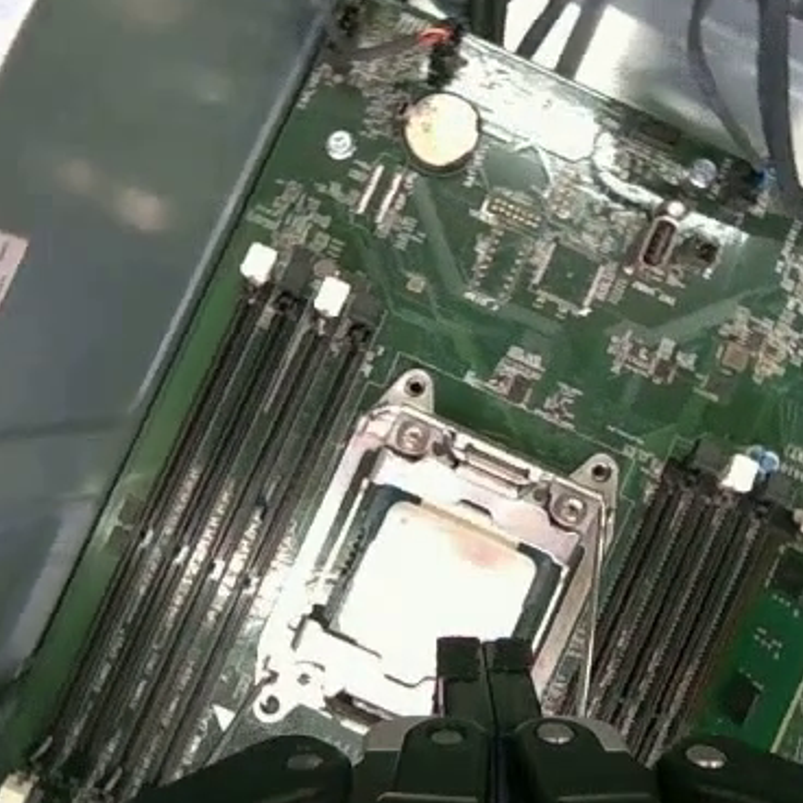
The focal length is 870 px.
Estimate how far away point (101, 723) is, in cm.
22.8
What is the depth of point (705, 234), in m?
0.241
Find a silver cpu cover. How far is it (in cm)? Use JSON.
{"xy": [444, 535], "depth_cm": 22.7}
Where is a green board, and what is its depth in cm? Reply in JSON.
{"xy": [777, 343], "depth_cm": 24.1}
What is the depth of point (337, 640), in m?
0.225
